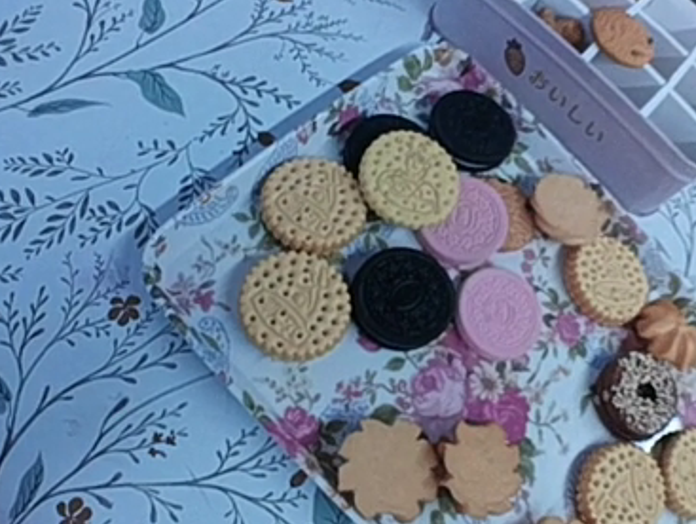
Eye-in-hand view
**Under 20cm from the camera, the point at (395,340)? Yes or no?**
No

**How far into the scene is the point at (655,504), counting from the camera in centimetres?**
~27.0cm

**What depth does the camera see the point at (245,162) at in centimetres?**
~30.5cm

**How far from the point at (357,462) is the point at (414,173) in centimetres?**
~13.1cm

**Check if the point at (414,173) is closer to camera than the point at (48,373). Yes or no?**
No

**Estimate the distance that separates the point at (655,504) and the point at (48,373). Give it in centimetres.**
~28.1cm

